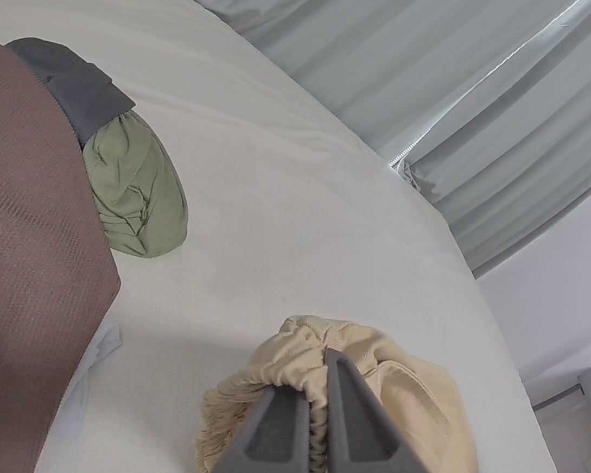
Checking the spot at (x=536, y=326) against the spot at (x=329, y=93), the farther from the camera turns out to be the spot at (x=536, y=326).
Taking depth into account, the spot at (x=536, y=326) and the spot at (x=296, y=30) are 227.9 centimetres apart.
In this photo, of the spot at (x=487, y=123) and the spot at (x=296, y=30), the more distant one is the spot at (x=487, y=123).
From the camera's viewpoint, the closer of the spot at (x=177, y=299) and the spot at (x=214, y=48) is the spot at (x=177, y=299).
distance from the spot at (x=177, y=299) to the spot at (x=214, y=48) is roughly 66.3 centimetres
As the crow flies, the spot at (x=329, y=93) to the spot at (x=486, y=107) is 76.9 centimetres.
